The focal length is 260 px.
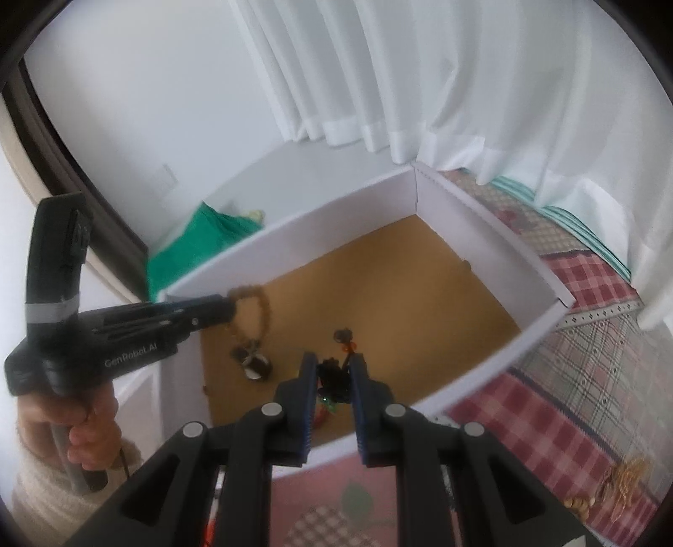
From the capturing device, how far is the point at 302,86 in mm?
599

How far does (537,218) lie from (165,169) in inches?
39.82

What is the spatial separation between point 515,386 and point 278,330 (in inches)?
13.23

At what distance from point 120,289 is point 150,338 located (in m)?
0.735

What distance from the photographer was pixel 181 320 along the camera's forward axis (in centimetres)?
13.8

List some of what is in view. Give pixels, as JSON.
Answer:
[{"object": "bead string", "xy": [256, 306]}, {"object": "black cord pendant", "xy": [332, 374]}, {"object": "checkered cloth", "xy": [589, 378]}]

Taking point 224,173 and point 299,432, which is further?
point 224,173

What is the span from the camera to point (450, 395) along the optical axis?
179 mm

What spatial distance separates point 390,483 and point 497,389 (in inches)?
6.48

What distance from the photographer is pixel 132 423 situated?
391 mm

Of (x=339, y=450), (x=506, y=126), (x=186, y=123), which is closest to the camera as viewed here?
(x=339, y=450)

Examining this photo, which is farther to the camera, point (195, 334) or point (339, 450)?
point (195, 334)

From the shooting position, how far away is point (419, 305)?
1.108 feet

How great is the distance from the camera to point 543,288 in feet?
0.667

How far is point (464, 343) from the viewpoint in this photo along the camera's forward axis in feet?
0.948

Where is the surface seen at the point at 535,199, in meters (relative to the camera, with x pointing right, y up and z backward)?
(0.388, 0.175, -0.356)

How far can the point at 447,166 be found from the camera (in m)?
0.462

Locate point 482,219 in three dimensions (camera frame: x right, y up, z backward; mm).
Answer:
(183, 87, -268)
